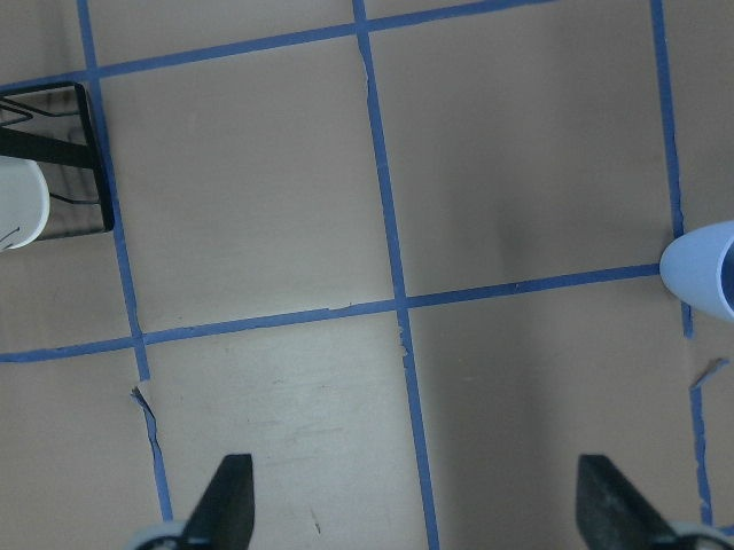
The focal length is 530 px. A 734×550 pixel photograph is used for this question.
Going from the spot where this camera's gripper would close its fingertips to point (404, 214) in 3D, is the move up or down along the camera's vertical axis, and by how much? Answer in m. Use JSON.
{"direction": "up", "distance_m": 0.111}

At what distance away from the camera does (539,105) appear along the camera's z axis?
0.44 meters

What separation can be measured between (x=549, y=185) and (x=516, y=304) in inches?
4.10

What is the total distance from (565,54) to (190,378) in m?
0.42

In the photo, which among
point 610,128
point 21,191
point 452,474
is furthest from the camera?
point 452,474

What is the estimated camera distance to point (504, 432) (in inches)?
18.31

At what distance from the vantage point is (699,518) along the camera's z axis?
462 millimetres

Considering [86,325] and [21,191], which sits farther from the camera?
[86,325]

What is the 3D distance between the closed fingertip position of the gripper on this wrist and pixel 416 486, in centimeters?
33.9

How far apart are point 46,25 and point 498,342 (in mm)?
476

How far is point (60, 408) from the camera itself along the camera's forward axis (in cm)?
48.4

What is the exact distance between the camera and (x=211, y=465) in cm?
48.1

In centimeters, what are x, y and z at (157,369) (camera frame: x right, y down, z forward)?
(-19.0, 8.3, 47.6)

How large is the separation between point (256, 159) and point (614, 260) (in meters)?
0.32

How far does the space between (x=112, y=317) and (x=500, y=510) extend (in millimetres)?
384

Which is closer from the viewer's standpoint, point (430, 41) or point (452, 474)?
point (430, 41)

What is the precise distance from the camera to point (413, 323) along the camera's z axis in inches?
18.17

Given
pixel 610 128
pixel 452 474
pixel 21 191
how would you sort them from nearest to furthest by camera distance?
pixel 21 191
pixel 610 128
pixel 452 474

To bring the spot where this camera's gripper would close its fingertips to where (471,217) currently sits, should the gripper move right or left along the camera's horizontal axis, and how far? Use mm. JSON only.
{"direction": "right", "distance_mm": 74}

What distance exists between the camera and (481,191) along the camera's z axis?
45.0 centimetres

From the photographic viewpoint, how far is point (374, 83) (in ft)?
1.47

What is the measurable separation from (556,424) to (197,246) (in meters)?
0.35

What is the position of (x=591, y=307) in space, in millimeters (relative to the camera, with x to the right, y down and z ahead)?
(188, 26, 453)

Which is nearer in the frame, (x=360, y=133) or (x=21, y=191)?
(x=21, y=191)

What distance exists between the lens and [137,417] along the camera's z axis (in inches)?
18.92

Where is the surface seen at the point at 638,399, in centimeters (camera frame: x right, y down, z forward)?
(23.0, 10.5, 45.7)

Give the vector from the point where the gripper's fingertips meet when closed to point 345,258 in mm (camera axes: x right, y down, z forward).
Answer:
(-33, -74, 300)
